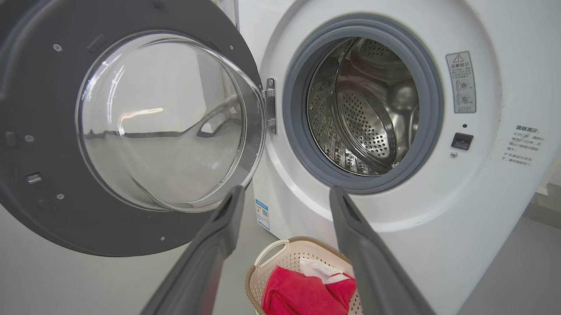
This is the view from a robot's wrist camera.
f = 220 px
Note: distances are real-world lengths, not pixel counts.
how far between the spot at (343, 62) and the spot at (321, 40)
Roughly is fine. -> The distance is about 31cm.
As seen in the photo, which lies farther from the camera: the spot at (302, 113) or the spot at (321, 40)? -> The farther one is the spot at (302, 113).
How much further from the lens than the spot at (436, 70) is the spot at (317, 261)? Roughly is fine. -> It's 25cm farther away.
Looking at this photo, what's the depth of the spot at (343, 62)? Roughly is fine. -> The depth is 68cm.
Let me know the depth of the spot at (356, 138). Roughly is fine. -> 77cm, roughly.
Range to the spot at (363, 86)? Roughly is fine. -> I'd say 69cm.
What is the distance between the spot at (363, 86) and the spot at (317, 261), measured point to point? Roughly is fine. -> About 55cm, straight-line.
